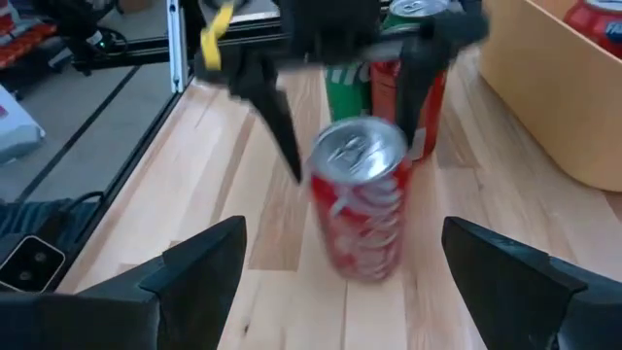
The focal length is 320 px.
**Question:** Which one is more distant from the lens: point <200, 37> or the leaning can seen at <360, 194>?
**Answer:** point <200, 37>

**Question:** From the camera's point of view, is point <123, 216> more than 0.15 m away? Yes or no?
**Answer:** yes

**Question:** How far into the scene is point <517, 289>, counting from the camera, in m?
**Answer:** 0.073 m

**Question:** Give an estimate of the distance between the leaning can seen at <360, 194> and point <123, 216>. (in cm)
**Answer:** 29.2 cm

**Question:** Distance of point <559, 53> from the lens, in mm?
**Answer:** 252 mm

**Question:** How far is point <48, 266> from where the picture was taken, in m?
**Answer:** 0.289 m

